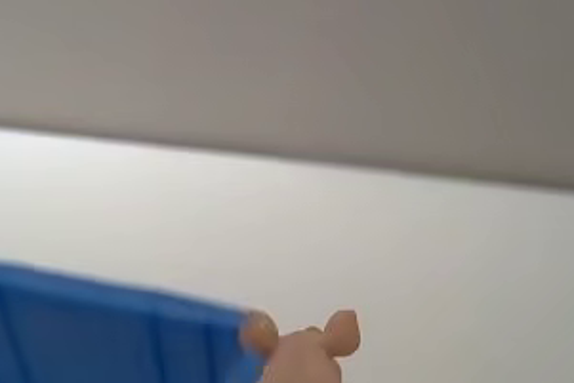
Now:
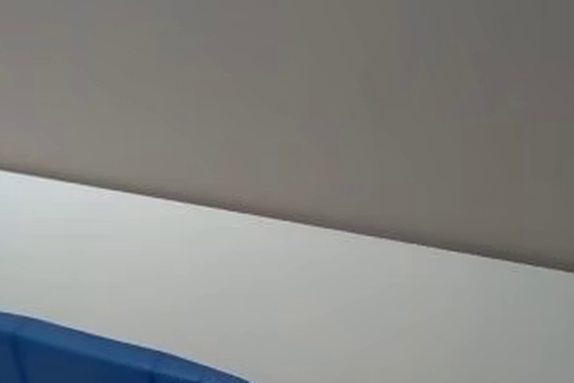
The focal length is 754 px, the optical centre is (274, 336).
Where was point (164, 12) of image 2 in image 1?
out of view
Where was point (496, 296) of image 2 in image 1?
[514, 223]
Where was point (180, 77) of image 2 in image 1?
[159, 7]
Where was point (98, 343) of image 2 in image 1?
[91, 288]
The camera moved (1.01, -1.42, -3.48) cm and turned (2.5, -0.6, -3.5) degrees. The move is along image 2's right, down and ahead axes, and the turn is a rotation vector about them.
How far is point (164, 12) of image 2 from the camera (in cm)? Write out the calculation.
In image 1: out of view, so can't triangulate
Depth ≈ 53.8 cm
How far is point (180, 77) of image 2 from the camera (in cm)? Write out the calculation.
In image 1: (159, 7)
Lens distortion: small
Without the rotation = (159, 7) rotated by (-2.5, 0.6, 3.5) degrees = (188, 40)
Disparity in y = 40 − 77 = -37 px
Pixels from centre = 40 − 336 = -296 px
Depth = (focal length × move down − pixels from centre × move ahead) ÷ disparity = (754 × (-1.42) − (-296) × (-3.48)) ÷ (-37) = (-1070.68 − 1030.08) ÷ (-37) = -2100.76 ÷ (-37) = 56.8 cm
